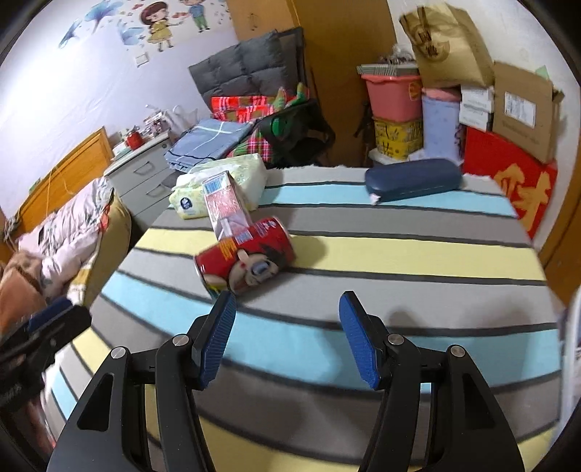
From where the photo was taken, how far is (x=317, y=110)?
0.695 m

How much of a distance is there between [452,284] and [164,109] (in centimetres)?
156.1

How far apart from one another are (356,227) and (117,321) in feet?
0.980

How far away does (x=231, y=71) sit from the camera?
601 millimetres

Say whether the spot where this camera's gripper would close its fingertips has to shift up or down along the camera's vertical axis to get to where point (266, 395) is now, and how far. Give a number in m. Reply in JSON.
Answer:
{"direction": "down", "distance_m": 0.071}

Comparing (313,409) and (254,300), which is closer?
(313,409)

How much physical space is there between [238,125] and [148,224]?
78.1 centimetres

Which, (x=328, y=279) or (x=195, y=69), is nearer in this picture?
(x=328, y=279)

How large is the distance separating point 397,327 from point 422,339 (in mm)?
22

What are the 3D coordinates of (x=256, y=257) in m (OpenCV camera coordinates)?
(-0.023, 0.013, 0.181)

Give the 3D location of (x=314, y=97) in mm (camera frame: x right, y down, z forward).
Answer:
(116, -566, 748)

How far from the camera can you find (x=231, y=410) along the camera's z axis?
123mm

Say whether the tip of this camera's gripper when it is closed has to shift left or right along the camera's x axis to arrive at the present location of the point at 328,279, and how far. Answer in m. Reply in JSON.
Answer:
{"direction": "right", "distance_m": 0.037}

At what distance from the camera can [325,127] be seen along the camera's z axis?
0.754 metres

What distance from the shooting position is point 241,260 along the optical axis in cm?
17.8

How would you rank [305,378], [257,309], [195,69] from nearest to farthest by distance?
[305,378] < [257,309] < [195,69]

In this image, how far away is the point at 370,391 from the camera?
115 mm

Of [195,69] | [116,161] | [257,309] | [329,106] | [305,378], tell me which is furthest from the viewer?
[116,161]

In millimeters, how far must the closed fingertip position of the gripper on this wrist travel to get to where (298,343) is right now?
47

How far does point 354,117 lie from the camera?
0.865 meters

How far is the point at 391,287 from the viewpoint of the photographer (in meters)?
0.167

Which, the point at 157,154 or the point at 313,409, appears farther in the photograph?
the point at 157,154

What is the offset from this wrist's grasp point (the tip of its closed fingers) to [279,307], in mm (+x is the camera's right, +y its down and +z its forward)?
(-5, 18, 51)

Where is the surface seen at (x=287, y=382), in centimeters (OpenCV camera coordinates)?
(0.2, 9.8, 13.3)

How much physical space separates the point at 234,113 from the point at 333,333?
32.25 inches

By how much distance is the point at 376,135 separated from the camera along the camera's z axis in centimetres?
85.9

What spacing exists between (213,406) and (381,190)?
0.895ft
